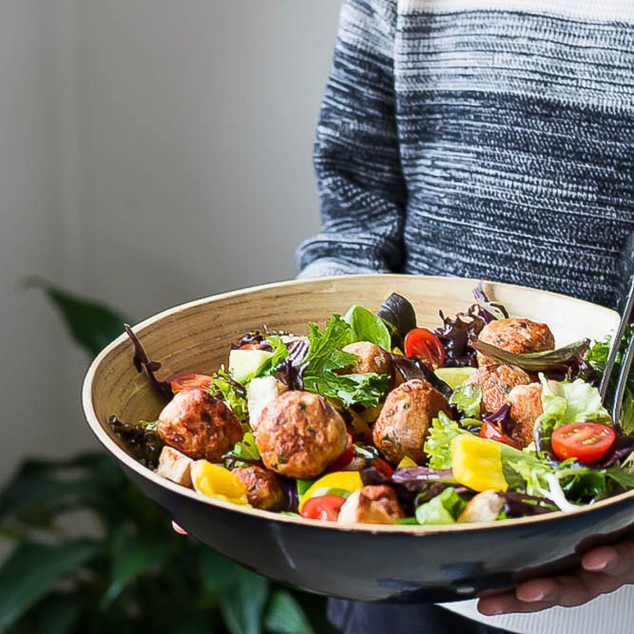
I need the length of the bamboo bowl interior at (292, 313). 29.6 cm
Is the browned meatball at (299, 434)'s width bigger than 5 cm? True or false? False
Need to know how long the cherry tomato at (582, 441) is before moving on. 3.0 cm
